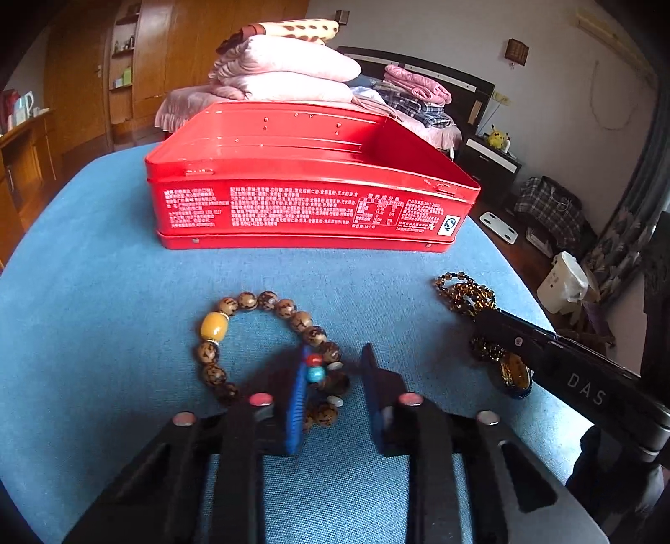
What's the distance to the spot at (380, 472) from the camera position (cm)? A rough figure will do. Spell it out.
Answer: nine centimetres
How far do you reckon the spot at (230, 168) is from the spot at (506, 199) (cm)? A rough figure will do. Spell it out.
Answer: two hundred forty-one centimetres
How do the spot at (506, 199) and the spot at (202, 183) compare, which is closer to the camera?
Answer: the spot at (202, 183)
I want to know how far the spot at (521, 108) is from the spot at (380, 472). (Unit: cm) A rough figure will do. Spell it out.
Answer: two hundred sixty-three centimetres
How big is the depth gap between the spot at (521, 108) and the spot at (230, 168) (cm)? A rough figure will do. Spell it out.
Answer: one hundred twenty-six centimetres
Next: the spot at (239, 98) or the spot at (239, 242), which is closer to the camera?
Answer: the spot at (239, 242)
